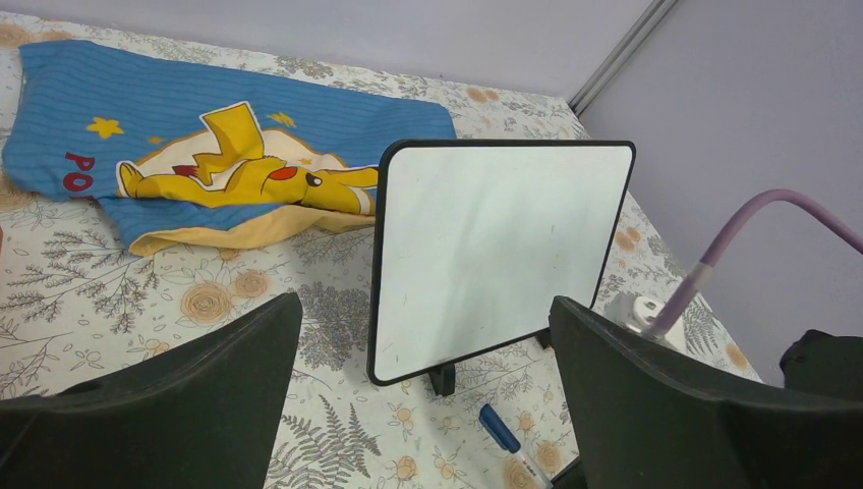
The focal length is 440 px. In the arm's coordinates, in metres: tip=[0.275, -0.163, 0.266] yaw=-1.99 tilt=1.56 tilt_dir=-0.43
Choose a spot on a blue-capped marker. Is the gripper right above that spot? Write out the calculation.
Blue-capped marker: pixel (490, 420)
Going straight down, the gripper lands at: (292, 469)
Error right in the picture ≈ 0.132 m
Error up in the picture ≈ 0.033 m
Picture right, in the arm's axes = (cos(yaw), sin(yaw)) = (cos(-1.99), sin(-1.99)) = (-0.407, -0.913)
Picture up, in the arm's axes = (-sin(yaw), cos(yaw)) = (0.913, -0.407)
Move = error right * picture right + error up * picture up = 0.132 * (-0.407, -0.913) + 0.033 * (0.913, -0.407) = (-0.024, -0.134) m
Goal = tip + move = (0.275, -0.163) + (-0.024, -0.134) = (0.251, -0.297) m
Distance to move = sqrt((-0.024)^2 + (-0.134)^2) = 0.136 m
Lined up (within 0.02 m)? 0.136 >= 0.02, so no
